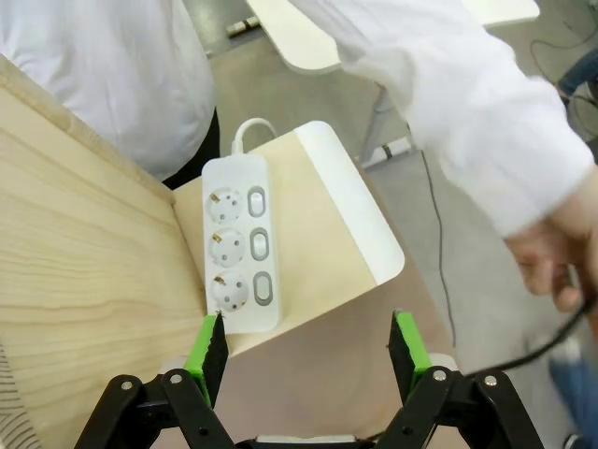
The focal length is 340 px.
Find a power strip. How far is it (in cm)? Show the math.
Pixel: (241, 273)
Edges: (232, 155), (245, 332)
Size in pixels = √((245 − 232)² + (332 − 155)²) = 177 px
Actual size ≈ 17.4 cm
Depth = focal length × actual size ÷ size in pixels = 340 × 17.4 ÷ 177 = 33.4 cm
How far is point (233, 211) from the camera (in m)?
0.328
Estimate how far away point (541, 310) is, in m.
1.182
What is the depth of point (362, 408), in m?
0.365
